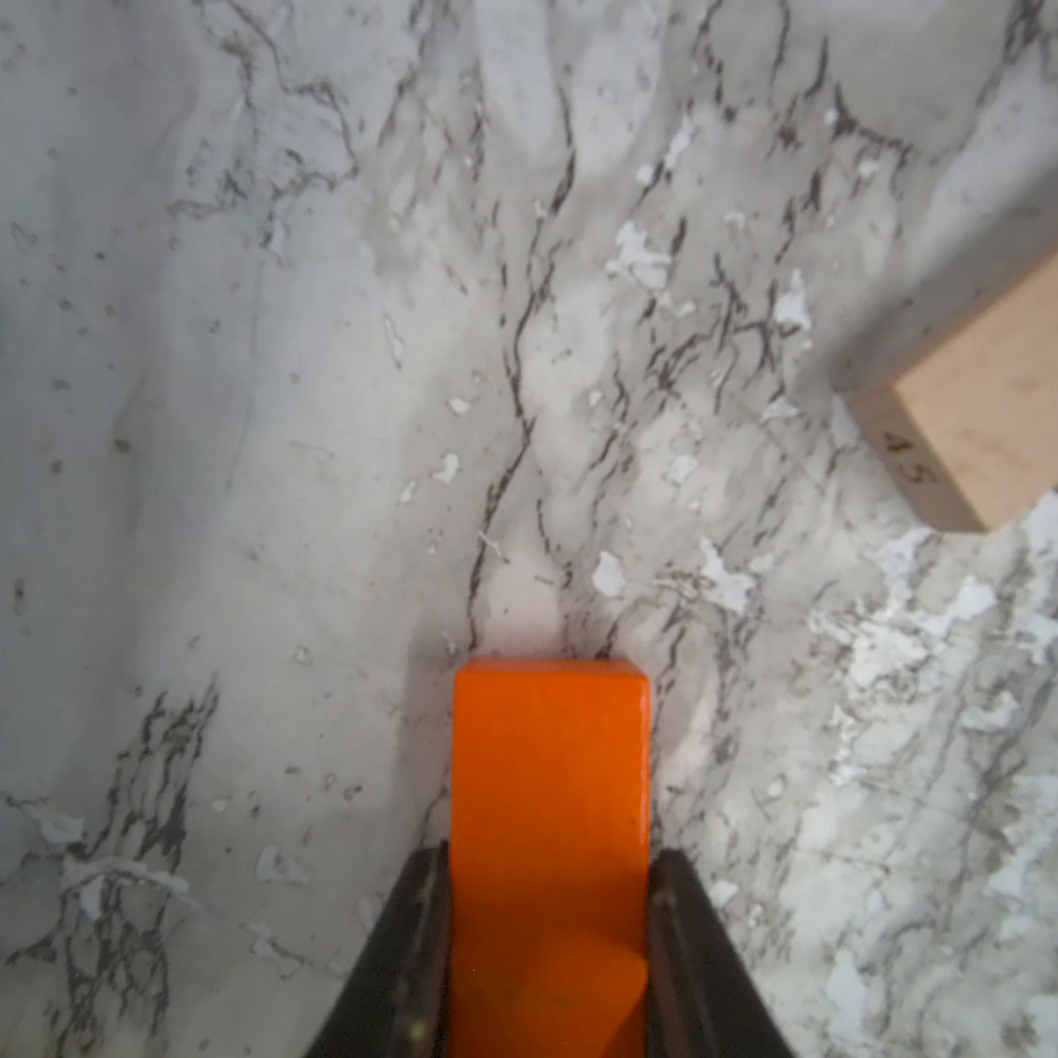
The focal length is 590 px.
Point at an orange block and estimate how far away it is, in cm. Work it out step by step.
Pixel: (554, 721)
Edge pixels: (450, 859), (648, 860)
Span in pixels = √((648 − 450)² + (860 − 859)²) = 198 px
Physical span ≈ 2.7 cm
Distance from the camera = focal length × physical span ÷ span in pixels = 590 × 2.7 ÷ 198 = 8.0 cm
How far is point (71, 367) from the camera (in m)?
0.102
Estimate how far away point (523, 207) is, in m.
0.097
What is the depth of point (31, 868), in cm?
10.8
